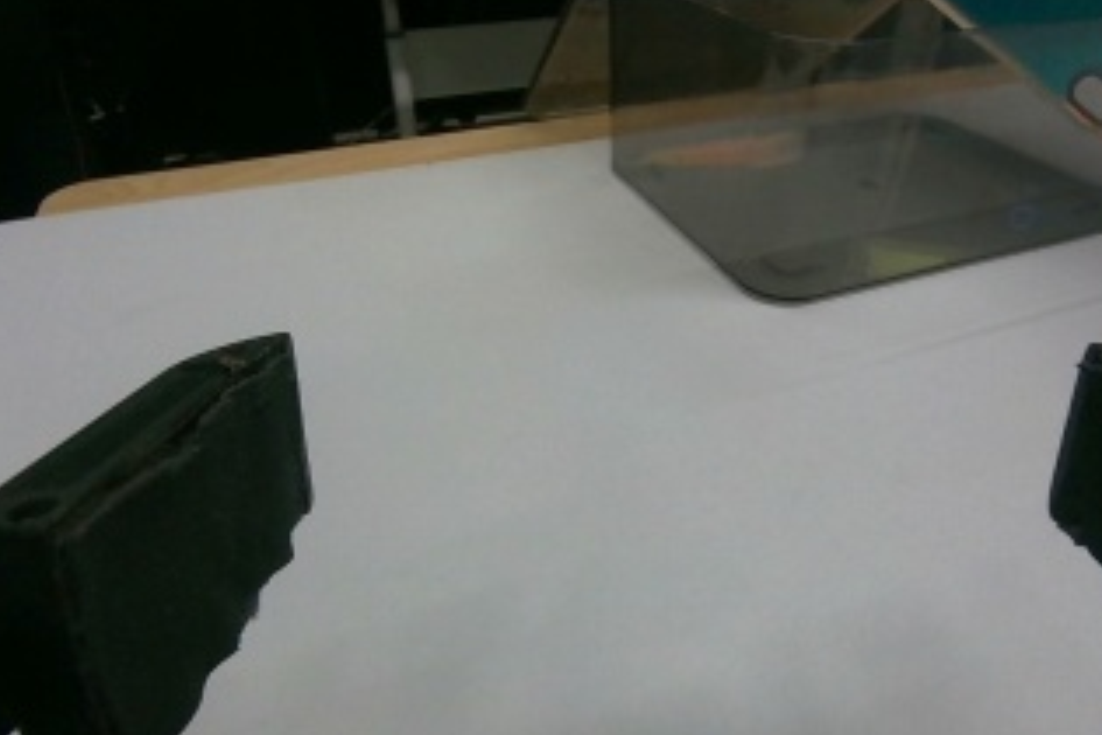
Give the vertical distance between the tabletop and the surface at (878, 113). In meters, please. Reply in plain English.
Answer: Its height is 0.075 meters.
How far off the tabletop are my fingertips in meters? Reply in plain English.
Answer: I'd estimate 0.089 meters.
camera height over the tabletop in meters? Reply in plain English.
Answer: The camera is at 0.160 meters.
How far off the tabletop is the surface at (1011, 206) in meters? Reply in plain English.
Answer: It's 0.026 meters up.
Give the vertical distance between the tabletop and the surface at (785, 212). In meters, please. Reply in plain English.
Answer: It's 0.041 meters up.
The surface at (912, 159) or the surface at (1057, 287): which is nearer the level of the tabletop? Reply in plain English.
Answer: It's the surface at (1057, 287).
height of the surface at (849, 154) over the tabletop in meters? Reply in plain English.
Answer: It's 0.062 meters up.
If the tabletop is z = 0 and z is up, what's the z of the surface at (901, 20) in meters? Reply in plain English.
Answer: It's 0.059 meters up.
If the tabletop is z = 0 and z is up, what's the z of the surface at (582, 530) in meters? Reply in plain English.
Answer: Its height is 0.000 meters.
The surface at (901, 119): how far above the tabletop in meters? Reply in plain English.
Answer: It's 0.072 meters up.
